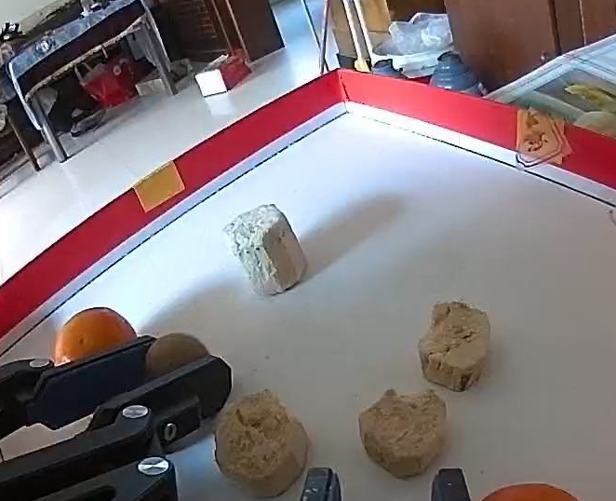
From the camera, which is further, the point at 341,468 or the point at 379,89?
the point at 379,89

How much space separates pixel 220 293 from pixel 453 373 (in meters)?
0.109

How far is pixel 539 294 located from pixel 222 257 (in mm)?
135

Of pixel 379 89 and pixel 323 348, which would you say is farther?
pixel 379 89

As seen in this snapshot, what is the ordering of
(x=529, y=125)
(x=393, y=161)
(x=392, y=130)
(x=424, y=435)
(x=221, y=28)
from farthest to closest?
(x=221, y=28), (x=392, y=130), (x=393, y=161), (x=529, y=125), (x=424, y=435)

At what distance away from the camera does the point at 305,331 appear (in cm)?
20.1

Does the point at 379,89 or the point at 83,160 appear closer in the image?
the point at 379,89

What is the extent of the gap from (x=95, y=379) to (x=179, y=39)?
13.653 feet

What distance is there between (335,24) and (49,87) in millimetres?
2139

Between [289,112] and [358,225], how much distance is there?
0.103m

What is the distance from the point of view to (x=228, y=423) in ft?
0.512

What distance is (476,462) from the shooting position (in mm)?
142

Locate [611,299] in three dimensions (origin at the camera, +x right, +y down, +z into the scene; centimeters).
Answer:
(10.1, 1.4, 17.3)

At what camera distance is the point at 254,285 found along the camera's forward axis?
222mm

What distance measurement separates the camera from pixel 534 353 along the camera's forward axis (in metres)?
0.165

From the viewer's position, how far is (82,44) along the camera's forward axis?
316.1 cm

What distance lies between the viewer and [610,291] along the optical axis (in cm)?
17.6

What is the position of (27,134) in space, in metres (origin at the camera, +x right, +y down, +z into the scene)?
(-1.802, -0.787, 3.331)

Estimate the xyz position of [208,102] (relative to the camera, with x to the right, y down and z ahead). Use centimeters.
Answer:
(-55.7, -82.2, 308.9)

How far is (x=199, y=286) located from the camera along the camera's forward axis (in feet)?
0.790

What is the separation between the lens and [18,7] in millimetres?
3973

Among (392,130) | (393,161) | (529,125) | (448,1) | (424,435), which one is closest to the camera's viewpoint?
(424,435)
